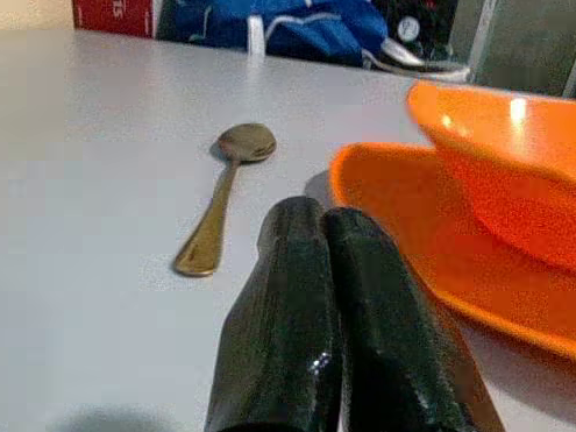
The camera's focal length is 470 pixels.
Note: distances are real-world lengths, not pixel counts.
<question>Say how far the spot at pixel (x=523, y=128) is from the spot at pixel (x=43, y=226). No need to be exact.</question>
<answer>29 centimetres</answer>
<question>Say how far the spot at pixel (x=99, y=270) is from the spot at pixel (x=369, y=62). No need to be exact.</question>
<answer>71 centimetres</answer>
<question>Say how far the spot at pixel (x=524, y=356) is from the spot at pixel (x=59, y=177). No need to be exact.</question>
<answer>25 centimetres</answer>
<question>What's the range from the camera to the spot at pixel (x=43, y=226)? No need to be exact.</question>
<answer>22 centimetres</answer>
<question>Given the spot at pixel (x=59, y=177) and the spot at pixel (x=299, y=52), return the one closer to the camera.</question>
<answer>The spot at pixel (x=59, y=177)</answer>
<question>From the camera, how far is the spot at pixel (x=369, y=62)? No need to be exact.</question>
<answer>80 centimetres</answer>
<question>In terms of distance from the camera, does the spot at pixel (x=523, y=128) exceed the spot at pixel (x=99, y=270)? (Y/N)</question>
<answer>Y</answer>
